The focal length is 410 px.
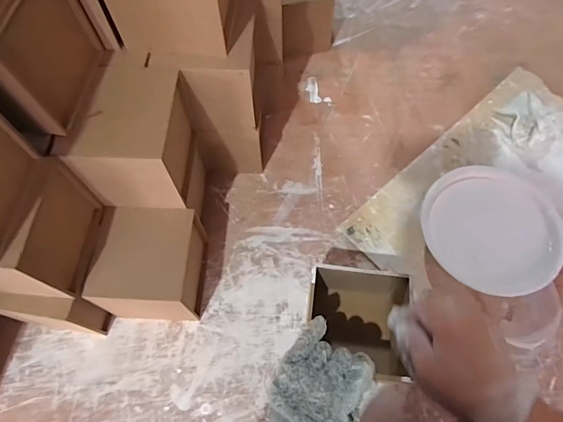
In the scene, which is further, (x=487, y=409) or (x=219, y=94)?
(x=219, y=94)

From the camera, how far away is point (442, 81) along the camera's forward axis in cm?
69.4

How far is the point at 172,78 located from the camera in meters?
0.42

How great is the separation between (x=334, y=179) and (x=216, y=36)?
28.8 cm

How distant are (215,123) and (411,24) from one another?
0.45 m

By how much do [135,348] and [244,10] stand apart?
1.414 feet

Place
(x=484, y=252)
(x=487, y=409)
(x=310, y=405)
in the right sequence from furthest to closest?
(x=484, y=252)
(x=310, y=405)
(x=487, y=409)

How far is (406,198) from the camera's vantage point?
59.9 cm

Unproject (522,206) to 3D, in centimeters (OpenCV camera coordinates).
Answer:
(31.6, -0.6, 53.8)

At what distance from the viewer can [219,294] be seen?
55.3cm

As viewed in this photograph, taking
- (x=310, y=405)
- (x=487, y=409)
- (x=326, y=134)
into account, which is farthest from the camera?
(x=326, y=134)

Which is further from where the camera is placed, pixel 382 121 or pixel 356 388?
pixel 382 121

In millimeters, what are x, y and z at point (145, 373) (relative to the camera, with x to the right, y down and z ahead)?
(-172, 206, 514)

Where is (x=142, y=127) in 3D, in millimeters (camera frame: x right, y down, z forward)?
(-135, -81, 395)

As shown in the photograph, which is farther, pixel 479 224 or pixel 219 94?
pixel 479 224

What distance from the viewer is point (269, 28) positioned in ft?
1.71

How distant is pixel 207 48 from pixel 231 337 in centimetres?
34.8

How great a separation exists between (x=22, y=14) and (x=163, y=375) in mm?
415

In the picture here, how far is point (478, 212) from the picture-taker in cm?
54.1

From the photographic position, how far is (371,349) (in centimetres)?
51.0

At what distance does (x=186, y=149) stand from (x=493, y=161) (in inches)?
17.86

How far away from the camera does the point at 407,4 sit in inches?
29.74

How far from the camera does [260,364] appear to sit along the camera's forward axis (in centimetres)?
51.7
